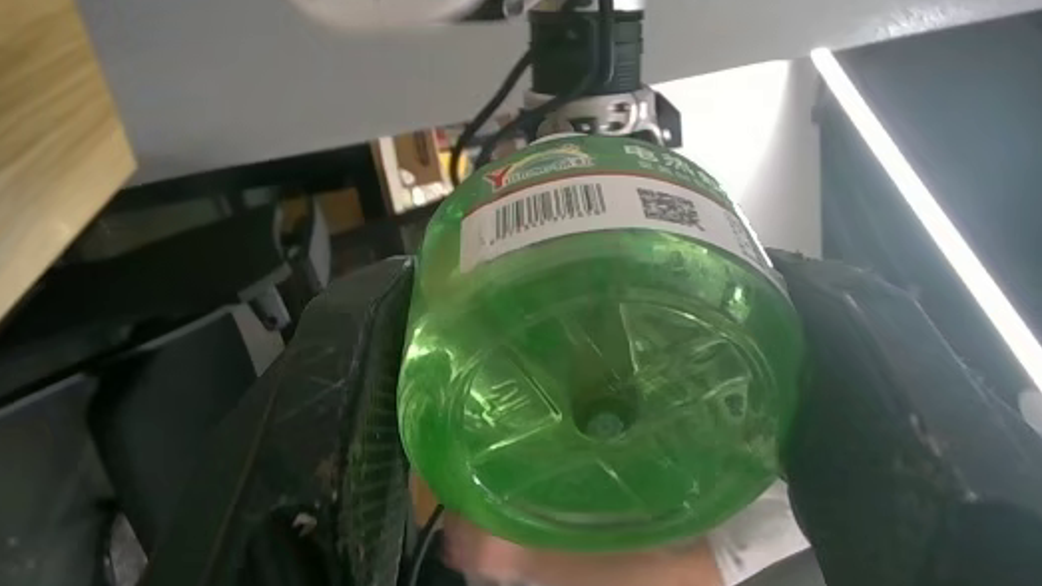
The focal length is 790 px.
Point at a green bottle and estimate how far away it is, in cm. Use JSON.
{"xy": [600, 367], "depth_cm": 7.5}
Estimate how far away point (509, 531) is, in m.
0.086
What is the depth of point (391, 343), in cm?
7.8
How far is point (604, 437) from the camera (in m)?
0.079
